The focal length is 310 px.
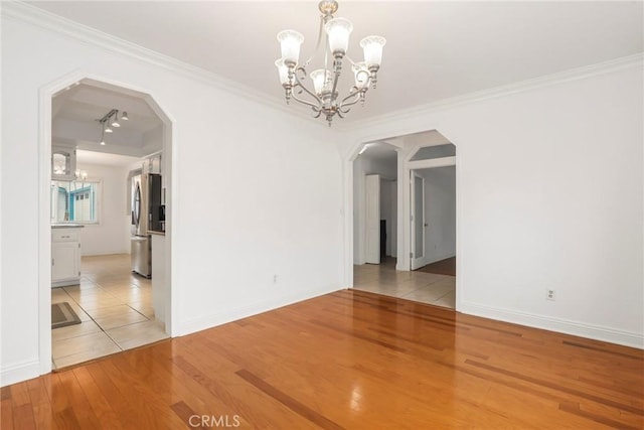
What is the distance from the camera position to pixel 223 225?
345 centimetres

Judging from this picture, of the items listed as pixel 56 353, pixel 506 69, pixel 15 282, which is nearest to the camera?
pixel 15 282

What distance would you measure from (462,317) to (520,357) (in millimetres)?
1020

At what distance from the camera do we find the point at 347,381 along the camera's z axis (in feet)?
7.49

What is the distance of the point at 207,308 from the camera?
3307 mm

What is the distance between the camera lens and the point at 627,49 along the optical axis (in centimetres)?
272

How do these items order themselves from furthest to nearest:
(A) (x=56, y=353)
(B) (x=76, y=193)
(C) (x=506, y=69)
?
(B) (x=76, y=193)
(C) (x=506, y=69)
(A) (x=56, y=353)

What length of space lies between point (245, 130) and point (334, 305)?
8.39 feet

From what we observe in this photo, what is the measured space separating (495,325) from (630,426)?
163cm

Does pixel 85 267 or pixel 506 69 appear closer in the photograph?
pixel 506 69

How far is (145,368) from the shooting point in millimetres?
2432

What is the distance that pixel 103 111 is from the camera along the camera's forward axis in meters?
4.86

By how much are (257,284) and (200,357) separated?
1292mm

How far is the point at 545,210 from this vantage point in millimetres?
3332

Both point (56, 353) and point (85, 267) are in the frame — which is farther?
point (85, 267)

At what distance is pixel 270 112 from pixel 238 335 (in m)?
2.71

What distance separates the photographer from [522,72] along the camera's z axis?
3145mm

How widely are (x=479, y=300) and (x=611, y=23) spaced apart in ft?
9.54

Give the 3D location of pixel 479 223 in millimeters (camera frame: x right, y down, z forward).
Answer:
(1951, 100, 3781)

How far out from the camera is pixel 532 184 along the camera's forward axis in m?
3.41

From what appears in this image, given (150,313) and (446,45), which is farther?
(150,313)

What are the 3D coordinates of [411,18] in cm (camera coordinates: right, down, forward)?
(66, -146, 228)

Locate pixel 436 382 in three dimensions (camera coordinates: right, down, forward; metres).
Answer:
(0.85, 1.24, 2.27)
